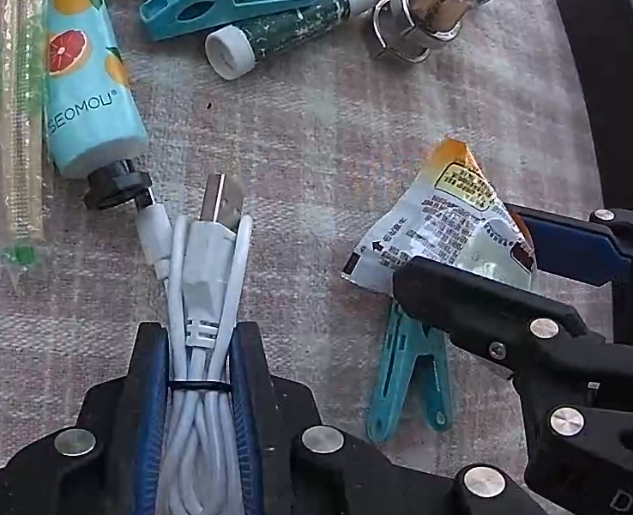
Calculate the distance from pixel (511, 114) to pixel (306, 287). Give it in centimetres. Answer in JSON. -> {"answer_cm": 12.6}
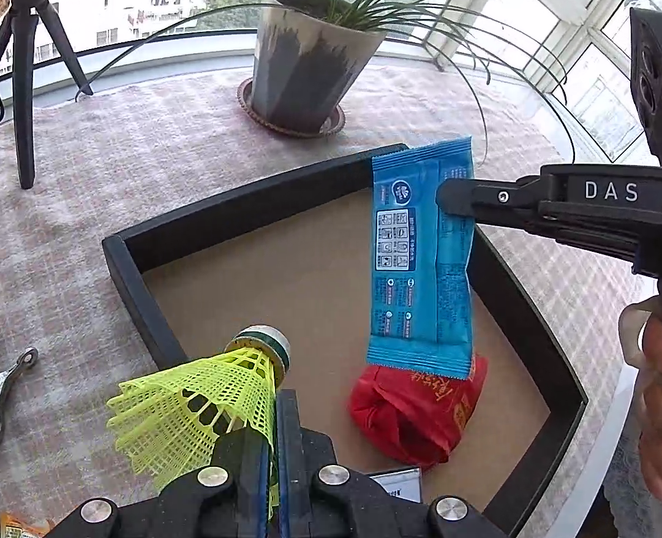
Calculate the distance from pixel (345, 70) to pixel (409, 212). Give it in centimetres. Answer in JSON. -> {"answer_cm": 18.8}
